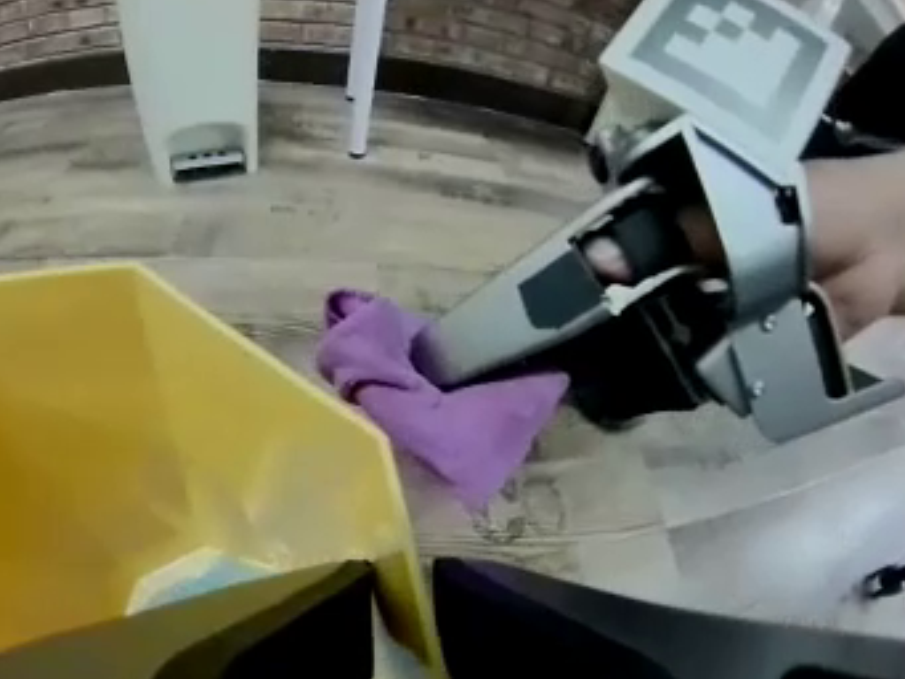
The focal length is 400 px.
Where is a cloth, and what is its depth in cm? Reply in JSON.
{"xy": [428, 396], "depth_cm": 15.3}
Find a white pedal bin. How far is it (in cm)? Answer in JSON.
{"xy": [187, 38], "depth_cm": 40.6}
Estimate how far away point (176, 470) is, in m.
0.158
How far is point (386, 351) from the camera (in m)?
0.148
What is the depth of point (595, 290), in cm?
11.7
